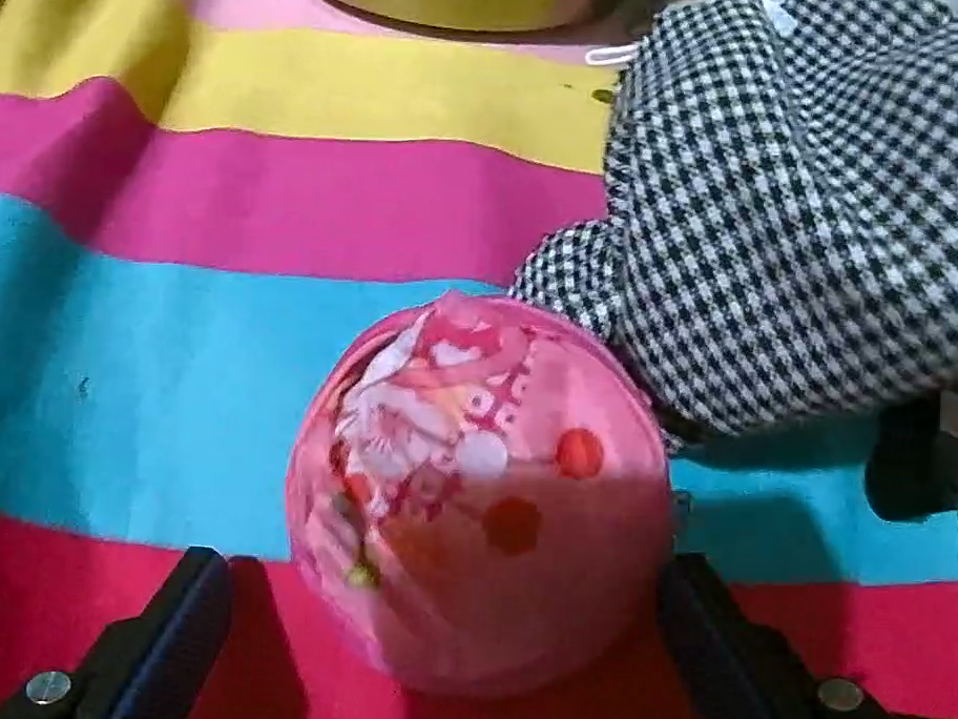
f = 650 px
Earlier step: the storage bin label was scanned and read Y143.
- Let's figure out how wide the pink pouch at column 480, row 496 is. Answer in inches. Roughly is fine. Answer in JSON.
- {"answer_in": 3}
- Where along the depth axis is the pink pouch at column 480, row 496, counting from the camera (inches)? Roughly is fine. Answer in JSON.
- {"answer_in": 4}
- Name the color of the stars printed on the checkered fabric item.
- There are no stars; it's checkered black and white.
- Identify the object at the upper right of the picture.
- It is a stuffed-looking fabric item with a black-and-white checkered pattern.
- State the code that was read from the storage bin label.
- The storage bin label read Y143.
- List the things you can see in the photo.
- A round pink patterned pouch, a black-and-white checkered fabric item, part of a yellow object, a striped cloth and the dark gripper fingers are in view.
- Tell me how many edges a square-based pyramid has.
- Eight edges
